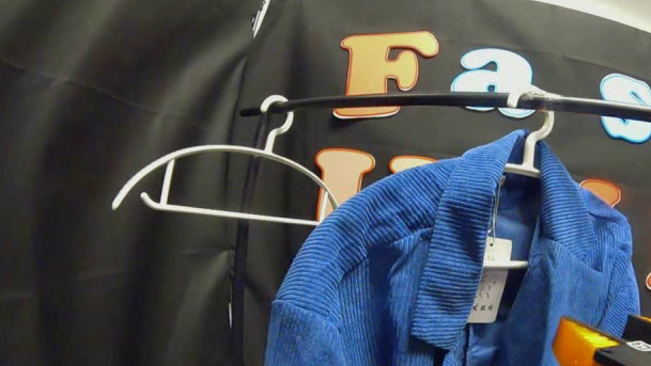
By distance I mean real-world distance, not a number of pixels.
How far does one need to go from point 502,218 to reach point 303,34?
942 mm

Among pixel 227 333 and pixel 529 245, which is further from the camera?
pixel 227 333

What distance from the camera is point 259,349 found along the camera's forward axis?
2.997ft

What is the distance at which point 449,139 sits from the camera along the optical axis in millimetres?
787

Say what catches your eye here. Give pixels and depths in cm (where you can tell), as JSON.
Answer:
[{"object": "empty white hanger", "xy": [210, 179]}, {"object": "black rail", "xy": [584, 108], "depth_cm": 24.6}]

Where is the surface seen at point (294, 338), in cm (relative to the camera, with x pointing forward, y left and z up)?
(19.6, 2.5, -11.0)

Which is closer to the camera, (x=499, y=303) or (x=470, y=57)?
(x=499, y=303)

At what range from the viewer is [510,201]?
0.924ft

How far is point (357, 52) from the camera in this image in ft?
3.023

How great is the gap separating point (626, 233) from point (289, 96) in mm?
896

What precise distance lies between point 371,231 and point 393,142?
2.040 ft

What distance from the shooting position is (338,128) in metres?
0.884

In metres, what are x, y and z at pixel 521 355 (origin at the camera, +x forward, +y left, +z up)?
(0.233, -0.169, -0.178)

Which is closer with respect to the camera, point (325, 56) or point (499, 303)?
point (499, 303)

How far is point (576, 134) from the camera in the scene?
2.232ft

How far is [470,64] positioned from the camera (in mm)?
821

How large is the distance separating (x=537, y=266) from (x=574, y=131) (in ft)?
2.180

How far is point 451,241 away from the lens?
0.736 feet
